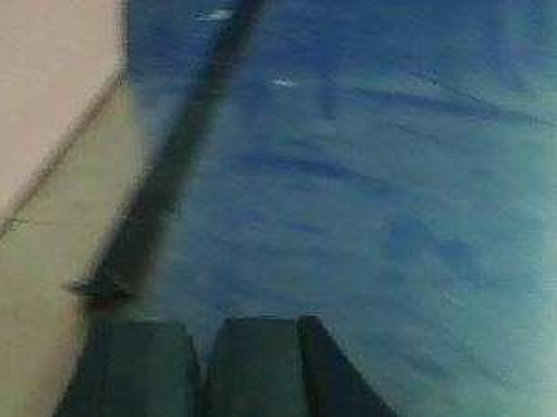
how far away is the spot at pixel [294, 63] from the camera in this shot 39.4 cm
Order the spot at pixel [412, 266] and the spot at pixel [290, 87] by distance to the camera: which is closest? the spot at pixel [412, 266]
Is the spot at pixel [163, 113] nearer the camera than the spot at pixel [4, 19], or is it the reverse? the spot at pixel [4, 19]
